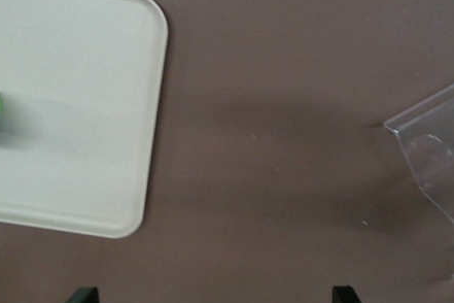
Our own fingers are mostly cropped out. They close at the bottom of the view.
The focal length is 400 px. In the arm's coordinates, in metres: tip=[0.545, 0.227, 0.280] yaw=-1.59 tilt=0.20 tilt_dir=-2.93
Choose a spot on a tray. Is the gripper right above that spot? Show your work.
Tray: at (74, 102)
Where the gripper would land: (221, 118)
Gap right in the image ≈ -0.152 m
Gap up in the image ≈ 0.022 m
Image right, in the arm's axes = (cos(yaw), sin(yaw)) = (cos(-1.59), sin(-1.59)) = (-0.019, -1.000)
Image up, in the arm's axes = (-sin(yaw), cos(yaw)) = (1.000, -0.019)
Move = gap right × image right + gap up × image up = -0.152 × (-0.019, -1.000) + 0.022 × (1.000, -0.019) = (0.025, 0.152) m
New position = tip + move = (0.545, 0.227) + (0.025, 0.152) = (0.570, 0.379) m
Distance to move = √(0.025² + 0.152²) = 0.154 m
Lined up (within 0.02 m)? 0.154 ≥ 0.02, so no
